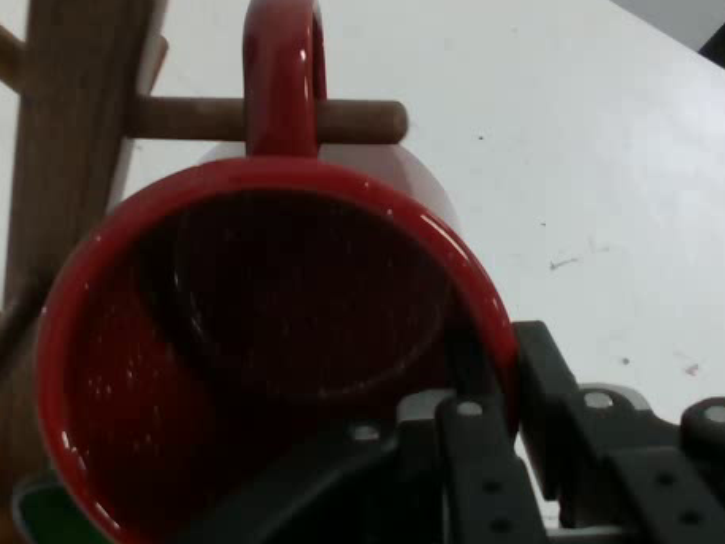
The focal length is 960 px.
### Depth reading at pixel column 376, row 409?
10.1 inches

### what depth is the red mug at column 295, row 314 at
9.9 inches

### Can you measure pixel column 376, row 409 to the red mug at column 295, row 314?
1.3 inches

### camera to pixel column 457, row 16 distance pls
28.2 inches

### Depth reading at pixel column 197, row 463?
8.9 inches

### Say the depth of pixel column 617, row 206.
26.6 inches

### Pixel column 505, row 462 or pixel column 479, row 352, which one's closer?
pixel column 505, row 462

